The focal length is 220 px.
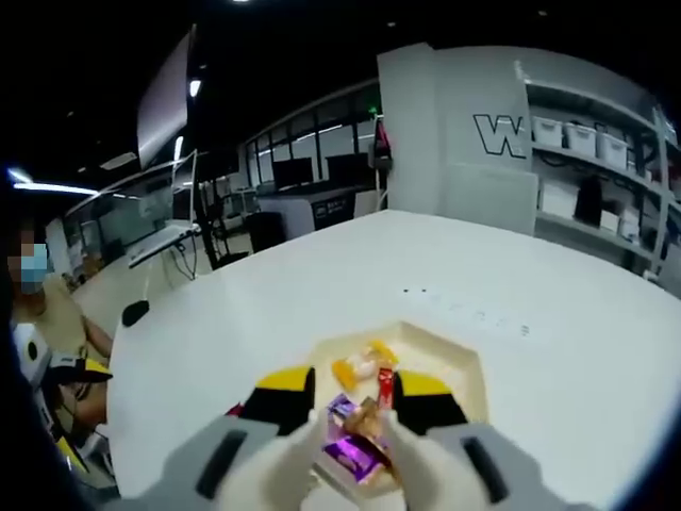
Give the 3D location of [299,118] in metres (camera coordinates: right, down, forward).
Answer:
(-0.981, -2.868, 3.527)

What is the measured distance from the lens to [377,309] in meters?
0.369

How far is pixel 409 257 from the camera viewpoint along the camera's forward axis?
1.813 ft

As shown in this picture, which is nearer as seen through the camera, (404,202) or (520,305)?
(520,305)

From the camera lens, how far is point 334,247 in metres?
0.651

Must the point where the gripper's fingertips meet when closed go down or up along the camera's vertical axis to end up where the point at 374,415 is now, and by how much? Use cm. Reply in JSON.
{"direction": "down", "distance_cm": 7.4}

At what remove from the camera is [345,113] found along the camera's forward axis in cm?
298.4

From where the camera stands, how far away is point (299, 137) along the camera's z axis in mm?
3743

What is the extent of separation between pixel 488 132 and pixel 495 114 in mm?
233

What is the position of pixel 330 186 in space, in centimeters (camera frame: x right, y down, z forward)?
(-23.1, -93.0, 244.7)

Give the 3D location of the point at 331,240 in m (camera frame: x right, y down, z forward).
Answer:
(-0.061, -0.089, 0.715)

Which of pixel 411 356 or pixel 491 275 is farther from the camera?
pixel 491 275

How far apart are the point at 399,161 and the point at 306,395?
8.418 ft

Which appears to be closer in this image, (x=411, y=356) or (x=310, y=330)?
(x=411, y=356)

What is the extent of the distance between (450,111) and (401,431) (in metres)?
2.662

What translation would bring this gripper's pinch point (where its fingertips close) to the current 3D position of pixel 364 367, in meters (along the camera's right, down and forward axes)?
(0.004, 0.055, 0.100)

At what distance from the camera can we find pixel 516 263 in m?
0.468

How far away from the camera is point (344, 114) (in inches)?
118.25

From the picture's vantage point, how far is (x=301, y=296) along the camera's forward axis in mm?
421

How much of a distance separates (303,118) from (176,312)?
4.282 metres

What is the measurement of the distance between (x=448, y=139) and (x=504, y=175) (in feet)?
5.439

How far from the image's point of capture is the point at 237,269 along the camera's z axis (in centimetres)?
56.0

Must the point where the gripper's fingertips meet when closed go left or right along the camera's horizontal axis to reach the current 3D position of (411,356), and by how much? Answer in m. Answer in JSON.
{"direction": "right", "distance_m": 0.064}

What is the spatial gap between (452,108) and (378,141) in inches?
37.15

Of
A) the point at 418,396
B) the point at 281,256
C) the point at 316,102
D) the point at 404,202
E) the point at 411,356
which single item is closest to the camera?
the point at 418,396

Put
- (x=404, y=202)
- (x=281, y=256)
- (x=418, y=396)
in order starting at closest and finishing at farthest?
(x=418, y=396)
(x=281, y=256)
(x=404, y=202)

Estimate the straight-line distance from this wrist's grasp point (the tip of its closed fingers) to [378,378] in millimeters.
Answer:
117
